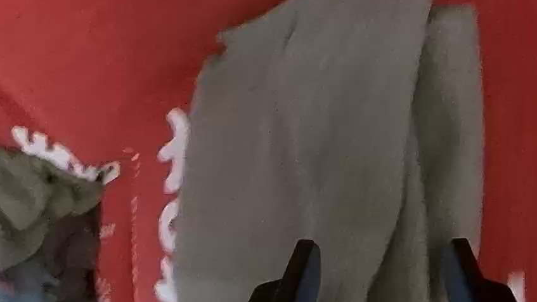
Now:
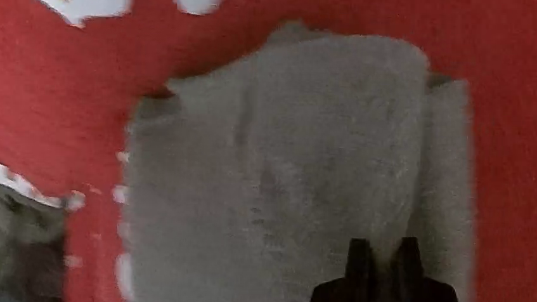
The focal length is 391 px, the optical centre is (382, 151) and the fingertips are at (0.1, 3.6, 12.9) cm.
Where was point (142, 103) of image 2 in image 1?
[203, 50]
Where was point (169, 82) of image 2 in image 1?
[227, 30]
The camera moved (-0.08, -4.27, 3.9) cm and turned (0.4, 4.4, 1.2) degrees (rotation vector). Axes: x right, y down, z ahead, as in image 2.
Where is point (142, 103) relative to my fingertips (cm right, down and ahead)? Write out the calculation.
In image 1: (203, 50)
Lens distortion: too large to triangulate
Depth ≈ 24.0 cm
Right of the camera ≈ -17.2 cm
Down from the camera ≈ -3.4 cm
Offset = (right, down, depth) − fingertips = (-17.2, -3.4, 24.0) − (0.1, 3.6, 12.9) = (-17.3, -7.0, 11.1) cm
Is that point where the fingertips would close? no
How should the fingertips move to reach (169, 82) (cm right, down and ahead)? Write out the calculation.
In image 1: (227, 30)
Lens distortion: too large to triangulate
Depth ≈ 22.4 cm
Right of the camera ≈ -13.9 cm
Down from the camera ≈ -4.4 cm
Offset = (right, down, depth) − fingertips = (-13.9, -4.4, 22.4) − (0.1, 3.6, 12.9) = (-14.0, -8.0, 9.5) cm
Is that point where the fingertips would close? no
